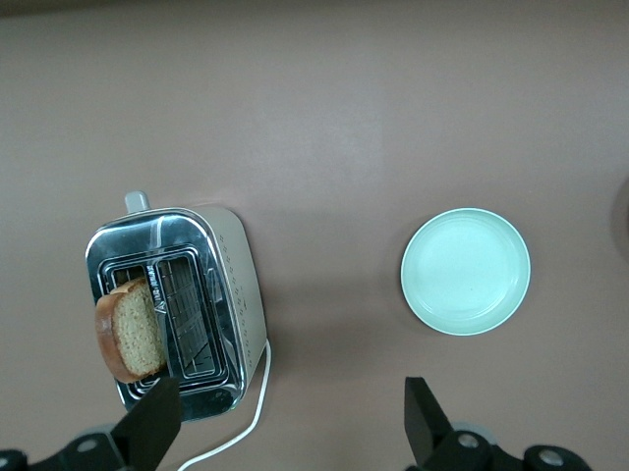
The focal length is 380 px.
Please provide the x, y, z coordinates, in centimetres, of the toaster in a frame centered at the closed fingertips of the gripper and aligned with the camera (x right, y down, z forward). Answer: (-13.0, -4.6, 25.8)
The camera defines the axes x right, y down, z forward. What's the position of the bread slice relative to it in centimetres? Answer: (-20.4, 9.6, 40.7)
